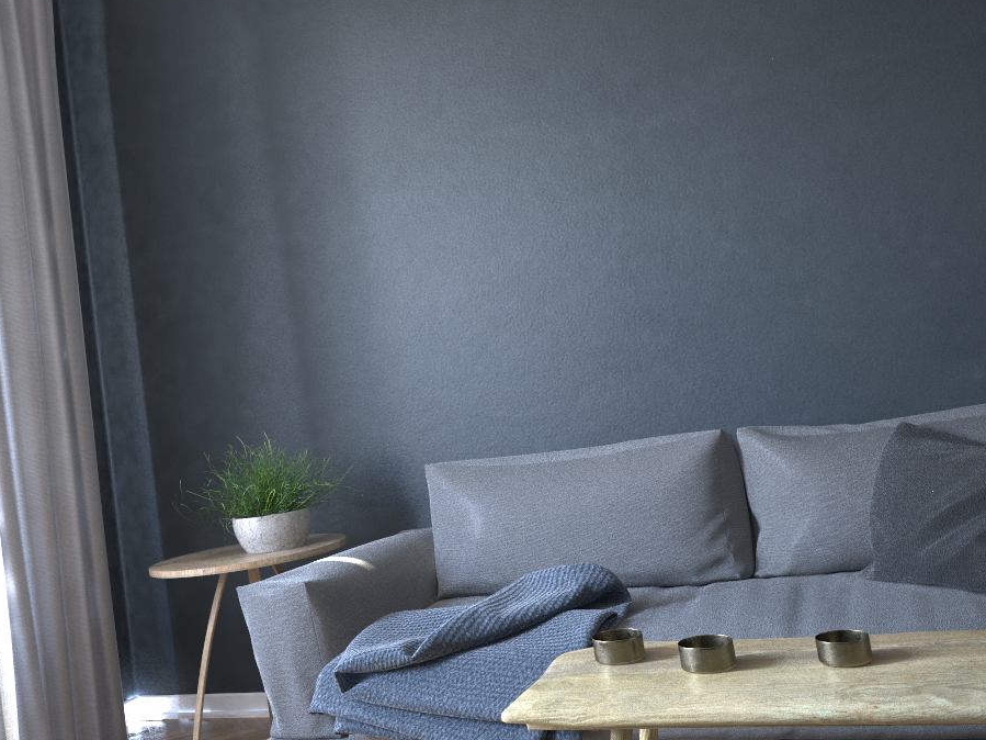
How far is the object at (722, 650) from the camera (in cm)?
128.5
